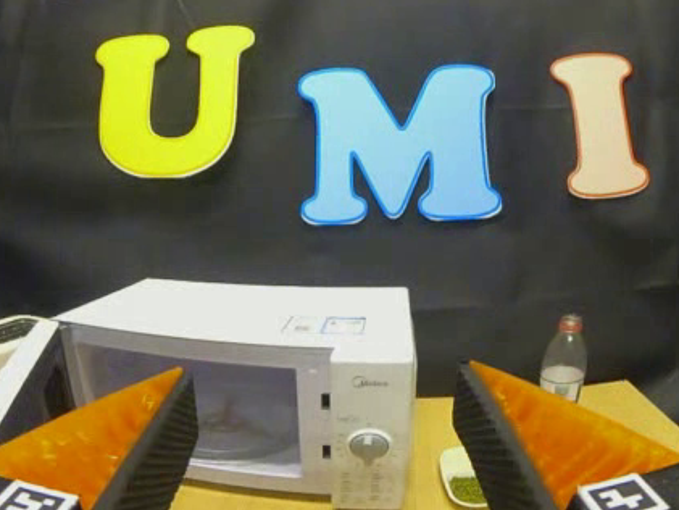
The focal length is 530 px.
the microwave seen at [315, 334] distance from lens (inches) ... 21.9
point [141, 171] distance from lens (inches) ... 34.9
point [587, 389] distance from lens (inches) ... 33.2
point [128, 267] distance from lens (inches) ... 35.8
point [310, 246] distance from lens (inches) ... 34.9
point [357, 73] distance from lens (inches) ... 33.5
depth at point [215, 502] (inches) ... 21.7
